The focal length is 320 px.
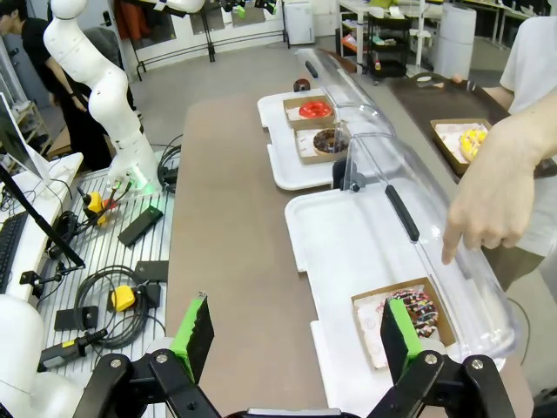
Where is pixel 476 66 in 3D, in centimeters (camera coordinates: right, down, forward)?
(254.9, -193.6, 318.1)

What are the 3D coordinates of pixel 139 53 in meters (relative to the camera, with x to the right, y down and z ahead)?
(-1.968, -2.293, 3.723)

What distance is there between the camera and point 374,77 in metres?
2.912

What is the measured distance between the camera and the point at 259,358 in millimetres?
477

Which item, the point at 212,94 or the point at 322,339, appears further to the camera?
the point at 212,94

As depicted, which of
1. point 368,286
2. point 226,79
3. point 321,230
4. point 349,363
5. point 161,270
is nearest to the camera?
point 349,363

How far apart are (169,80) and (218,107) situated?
3049mm

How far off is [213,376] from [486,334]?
1.327 feet

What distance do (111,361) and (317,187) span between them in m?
0.651

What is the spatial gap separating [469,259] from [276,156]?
1.744 ft

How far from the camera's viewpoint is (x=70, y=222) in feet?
2.898

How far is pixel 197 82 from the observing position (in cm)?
332.9

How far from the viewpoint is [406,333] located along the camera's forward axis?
4.19 inches

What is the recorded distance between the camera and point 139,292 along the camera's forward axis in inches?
28.21

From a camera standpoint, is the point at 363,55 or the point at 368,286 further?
the point at 363,55

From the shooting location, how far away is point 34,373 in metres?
0.306

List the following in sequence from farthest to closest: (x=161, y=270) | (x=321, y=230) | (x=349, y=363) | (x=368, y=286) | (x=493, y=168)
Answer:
(x=161, y=270) > (x=321, y=230) > (x=368, y=286) > (x=349, y=363) > (x=493, y=168)

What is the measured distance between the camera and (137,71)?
3.788m

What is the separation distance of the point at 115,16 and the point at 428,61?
3.927 meters

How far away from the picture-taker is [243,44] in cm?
398.3

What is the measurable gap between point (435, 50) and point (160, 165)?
3243 mm

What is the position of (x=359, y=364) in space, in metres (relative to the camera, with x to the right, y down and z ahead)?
(0.124, 0.230, 0.443)

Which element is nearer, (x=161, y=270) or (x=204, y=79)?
(x=161, y=270)
